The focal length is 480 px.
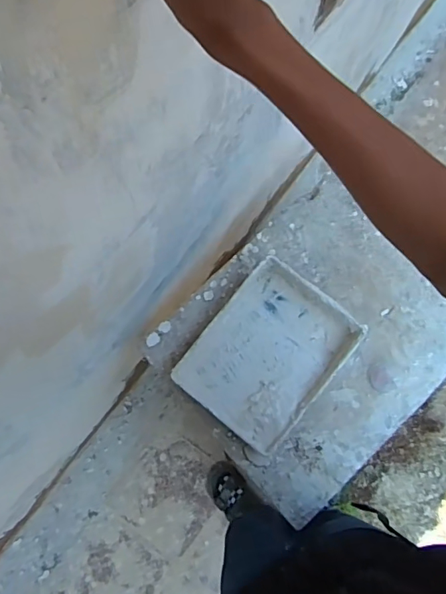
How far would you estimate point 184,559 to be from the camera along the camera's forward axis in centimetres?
154.1

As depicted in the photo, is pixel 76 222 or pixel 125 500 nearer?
pixel 76 222

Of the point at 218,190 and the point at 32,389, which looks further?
the point at 218,190

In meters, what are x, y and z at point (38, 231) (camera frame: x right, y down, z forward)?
(-0.223, -0.079, 0.576)

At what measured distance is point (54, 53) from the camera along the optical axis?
425 mm

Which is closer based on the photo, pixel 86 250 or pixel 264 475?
pixel 86 250

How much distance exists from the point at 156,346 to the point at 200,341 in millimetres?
105

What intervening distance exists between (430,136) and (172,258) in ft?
4.247

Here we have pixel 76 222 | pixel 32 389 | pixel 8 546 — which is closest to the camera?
pixel 76 222

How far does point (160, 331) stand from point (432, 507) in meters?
1.266

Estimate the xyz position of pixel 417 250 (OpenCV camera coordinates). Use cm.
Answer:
(15.9, -3.8, 38.8)

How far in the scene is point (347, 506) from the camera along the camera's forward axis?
1.654 m

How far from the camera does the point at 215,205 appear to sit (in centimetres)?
110.9

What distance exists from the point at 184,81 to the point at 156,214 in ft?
0.819

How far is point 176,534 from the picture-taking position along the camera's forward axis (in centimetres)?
154.7

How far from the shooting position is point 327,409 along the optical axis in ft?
3.597

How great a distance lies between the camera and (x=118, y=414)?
62.35 inches

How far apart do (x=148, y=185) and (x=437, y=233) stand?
487 millimetres

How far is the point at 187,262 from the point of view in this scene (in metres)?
1.178

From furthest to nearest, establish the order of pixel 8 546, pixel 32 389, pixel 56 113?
pixel 8 546
pixel 32 389
pixel 56 113

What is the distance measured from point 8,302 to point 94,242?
15.4cm

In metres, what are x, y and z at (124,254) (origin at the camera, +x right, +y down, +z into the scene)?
(-0.169, -0.072, 0.820)

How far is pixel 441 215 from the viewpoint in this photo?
0.358 m
